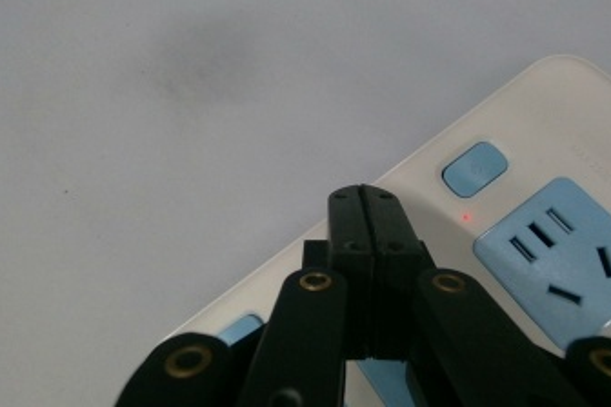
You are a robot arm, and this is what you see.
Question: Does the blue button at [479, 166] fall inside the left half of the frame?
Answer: no

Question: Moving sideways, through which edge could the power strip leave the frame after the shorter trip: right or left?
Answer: right

